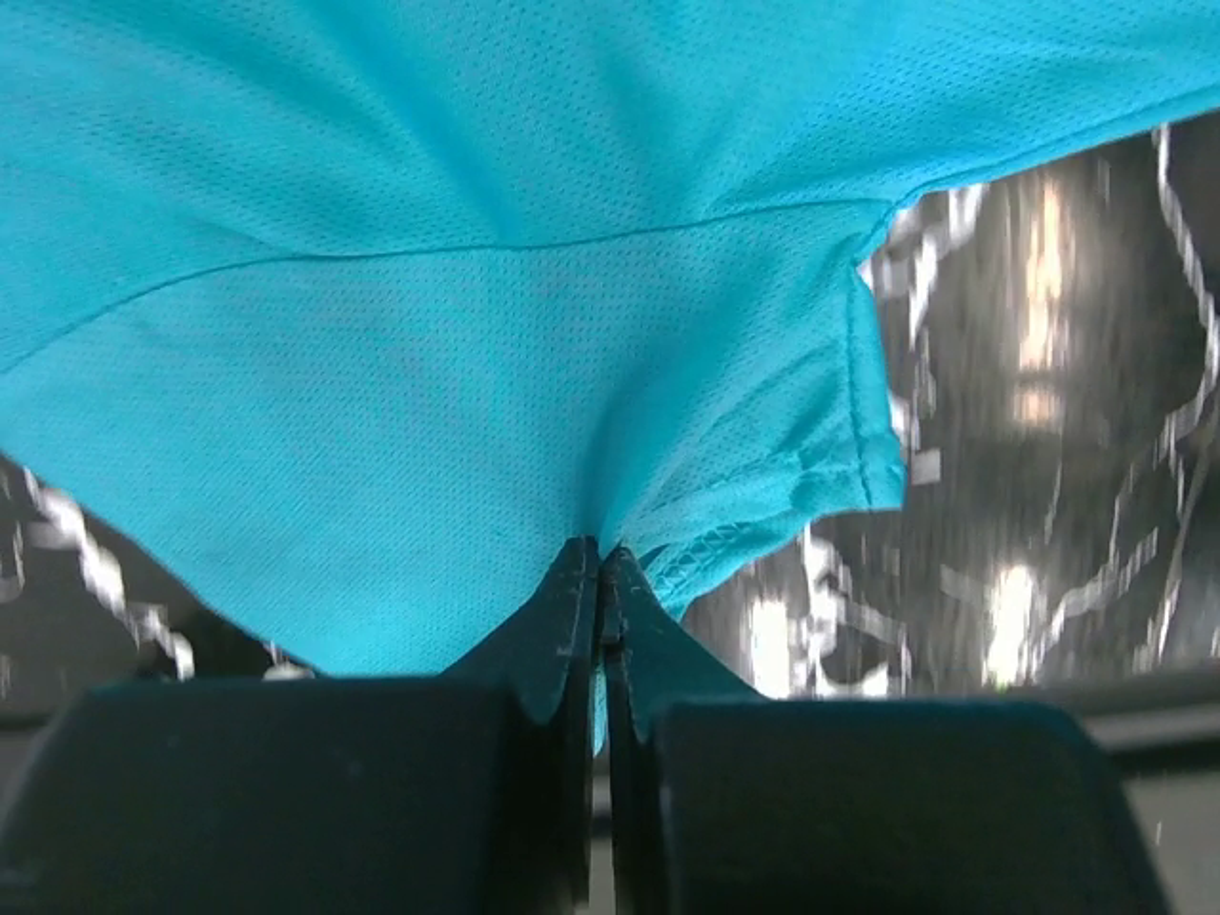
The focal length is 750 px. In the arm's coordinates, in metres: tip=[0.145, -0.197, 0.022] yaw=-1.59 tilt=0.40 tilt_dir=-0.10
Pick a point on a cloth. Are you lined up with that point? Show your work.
Cloth: pixel (395, 296)
Spot straight below the gripper: (602, 527)
Offset right in the image: about -0.038 m
Offset up in the image: about 0.050 m
Image right, in the arm's axes = (cos(yaw), sin(yaw)) = (cos(-1.59), sin(-1.59)) = (-0.019, -1.000)
Image up, in the arm's axes = (-sin(yaw), cos(yaw)) = (1.000, -0.019)
Move = offset right * image right + offset up * image up = -0.038 * (-0.019, -1.000) + 0.050 * (1.000, -0.019) = (0.051, 0.037) m
Target = tip + move = (0.145, -0.197) + (0.051, 0.037) = (0.196, -0.160) m
Distance to move = sqrt(0.051^2 + 0.037^2) = 0.063 m
Lined up (within 0.02 m)? 0.063 >= 0.02, so no
